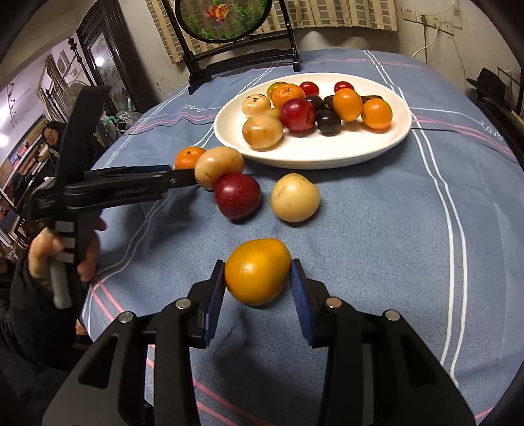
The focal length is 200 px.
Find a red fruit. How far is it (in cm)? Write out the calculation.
Pixel: (237, 193)
Opposite edges: (232, 173), (244, 217)
Size in pixels = sqrt((244 - 232)^2 + (217 - 173)^2) = 46 px
True size ≈ 3.8 cm
Distance = focal length * true size / size in pixels = 200 * 3.8 / 46 = 16.5 cm
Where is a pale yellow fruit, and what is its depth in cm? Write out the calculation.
Pixel: (295, 199)
Opposite edges: (275, 184), (313, 214)
Size in pixels = sqrt((313 - 275)^2 + (214 - 184)^2) = 48 px
True size ≈ 3.5 cm
Distance = focal length * true size / size in pixels = 200 * 3.5 / 48 = 14.6 cm
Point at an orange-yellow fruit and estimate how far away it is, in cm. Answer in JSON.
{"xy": [257, 268], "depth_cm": 10.1}
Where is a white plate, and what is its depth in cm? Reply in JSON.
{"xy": [357, 144], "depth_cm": 18.8}
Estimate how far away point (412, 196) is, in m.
0.14
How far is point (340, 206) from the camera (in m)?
0.15
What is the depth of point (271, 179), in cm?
19.3
